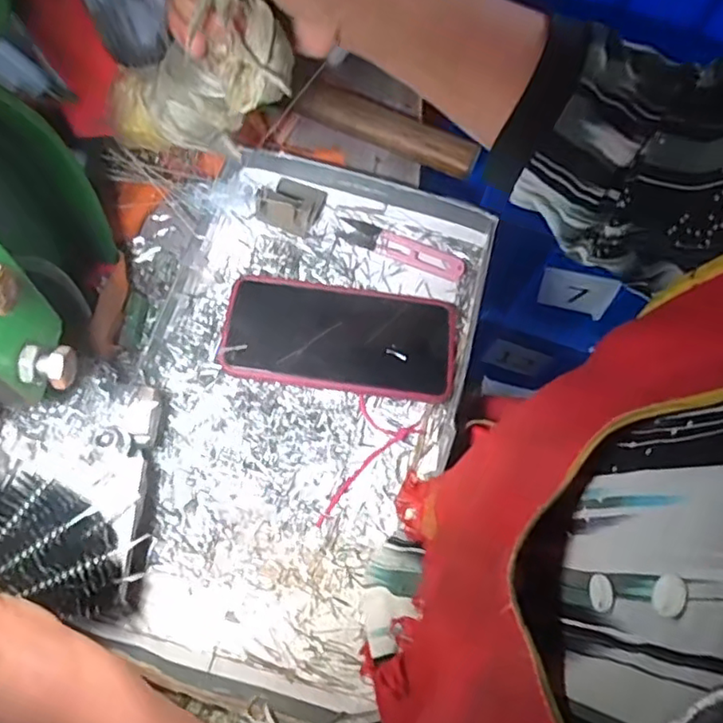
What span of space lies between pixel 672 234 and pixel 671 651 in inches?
8.20

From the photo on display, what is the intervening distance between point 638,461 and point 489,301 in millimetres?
743

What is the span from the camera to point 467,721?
0.237 m

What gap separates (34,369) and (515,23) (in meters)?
0.254

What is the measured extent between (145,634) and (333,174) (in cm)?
34.4

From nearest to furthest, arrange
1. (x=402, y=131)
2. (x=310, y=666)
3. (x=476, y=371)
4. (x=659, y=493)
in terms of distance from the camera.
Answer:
(x=659, y=493) → (x=310, y=666) → (x=402, y=131) → (x=476, y=371)

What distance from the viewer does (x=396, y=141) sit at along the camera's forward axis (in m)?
0.500

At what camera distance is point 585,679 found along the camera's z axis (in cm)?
19.9

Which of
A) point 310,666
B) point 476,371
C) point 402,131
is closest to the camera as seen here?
point 310,666

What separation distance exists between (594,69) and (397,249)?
0.665ft

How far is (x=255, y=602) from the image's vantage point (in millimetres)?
370

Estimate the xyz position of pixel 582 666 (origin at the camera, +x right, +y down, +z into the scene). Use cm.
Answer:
(7.4, 10.2, 20.5)

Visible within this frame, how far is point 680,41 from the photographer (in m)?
0.904

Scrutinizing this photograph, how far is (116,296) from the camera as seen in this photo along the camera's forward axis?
15.28 inches

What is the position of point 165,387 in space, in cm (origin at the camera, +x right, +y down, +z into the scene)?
(-12.8, 1.7, 39.4)

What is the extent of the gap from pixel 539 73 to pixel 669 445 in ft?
0.626

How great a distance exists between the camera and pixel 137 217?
46.1 centimetres

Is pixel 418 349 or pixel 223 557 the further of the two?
pixel 418 349

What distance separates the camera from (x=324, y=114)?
50.2 centimetres

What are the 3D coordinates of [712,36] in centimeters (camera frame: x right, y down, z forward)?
(48.7, -45.3, 88.4)

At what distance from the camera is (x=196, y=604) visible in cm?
36.5

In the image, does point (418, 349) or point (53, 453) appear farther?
point (418, 349)

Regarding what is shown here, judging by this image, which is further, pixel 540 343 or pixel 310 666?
pixel 540 343
